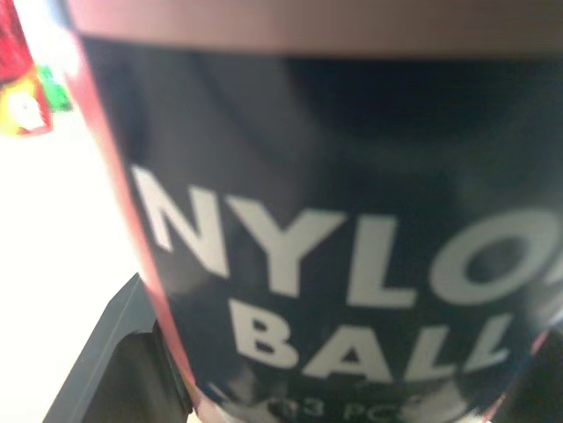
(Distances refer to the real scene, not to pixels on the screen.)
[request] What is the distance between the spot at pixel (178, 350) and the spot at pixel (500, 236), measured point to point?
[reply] 56 millimeters
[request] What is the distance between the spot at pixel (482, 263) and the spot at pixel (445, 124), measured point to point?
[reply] 24 millimeters
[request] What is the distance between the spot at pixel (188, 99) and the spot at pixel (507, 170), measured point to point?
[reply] 42 millimeters
